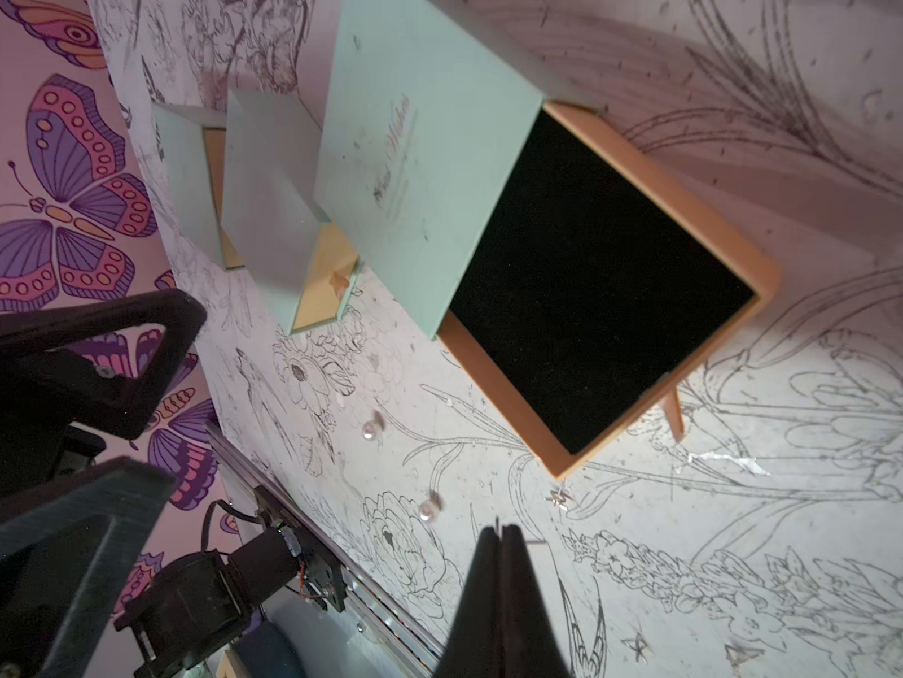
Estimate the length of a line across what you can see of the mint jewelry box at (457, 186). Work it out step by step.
Real size ≈ 15.8 cm
Edge pixels: (332, 75), (678, 382)
Apparent size = sqrt((678 - 332)^2 + (382 - 75)^2) = 463 px
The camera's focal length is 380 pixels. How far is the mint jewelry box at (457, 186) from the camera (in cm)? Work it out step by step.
Distance from the camera = focal length * real size / apparent size = 380 * 15.8 / 463 = 13.0 cm
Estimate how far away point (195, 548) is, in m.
0.677
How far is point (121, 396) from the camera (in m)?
0.166
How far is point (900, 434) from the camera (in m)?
0.099
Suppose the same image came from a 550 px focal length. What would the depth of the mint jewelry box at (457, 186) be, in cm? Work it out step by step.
Distance from the camera = focal length * real size / apparent size = 550 * 15.8 / 463 = 18.8 cm
